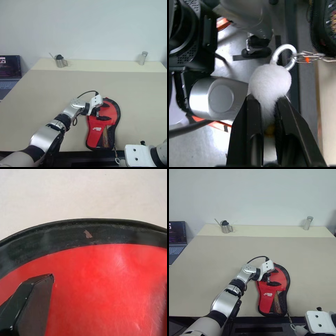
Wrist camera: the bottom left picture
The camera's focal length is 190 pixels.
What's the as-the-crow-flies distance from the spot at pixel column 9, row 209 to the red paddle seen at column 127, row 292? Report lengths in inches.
6.2 inches

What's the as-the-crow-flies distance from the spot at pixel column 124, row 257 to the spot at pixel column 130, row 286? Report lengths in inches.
0.8 inches

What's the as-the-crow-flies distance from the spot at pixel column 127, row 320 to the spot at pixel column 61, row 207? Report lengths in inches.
5.4 inches

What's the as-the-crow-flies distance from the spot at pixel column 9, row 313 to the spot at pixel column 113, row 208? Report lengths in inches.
5.7 inches

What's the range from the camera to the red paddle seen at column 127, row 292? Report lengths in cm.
10.2 centimetres

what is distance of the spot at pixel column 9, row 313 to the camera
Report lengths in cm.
6.4 centimetres

